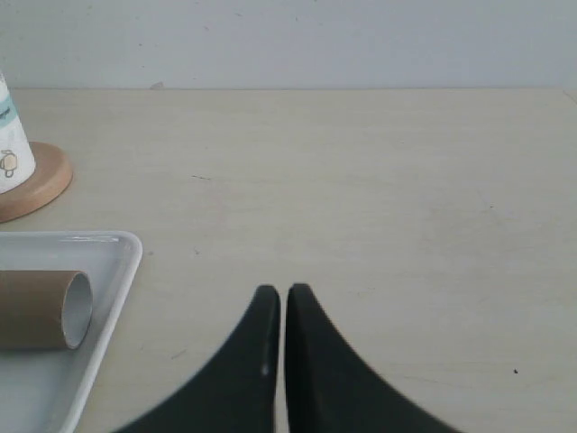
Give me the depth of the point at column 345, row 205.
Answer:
Approximately 44 cm.
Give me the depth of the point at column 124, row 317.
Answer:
Approximately 33 cm.
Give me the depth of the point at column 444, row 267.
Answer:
Approximately 37 cm.
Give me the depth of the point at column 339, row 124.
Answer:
Approximately 58 cm.
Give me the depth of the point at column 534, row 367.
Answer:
Approximately 29 cm.
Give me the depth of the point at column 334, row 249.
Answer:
Approximately 39 cm.
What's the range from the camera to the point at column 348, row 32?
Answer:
Approximately 62 cm.
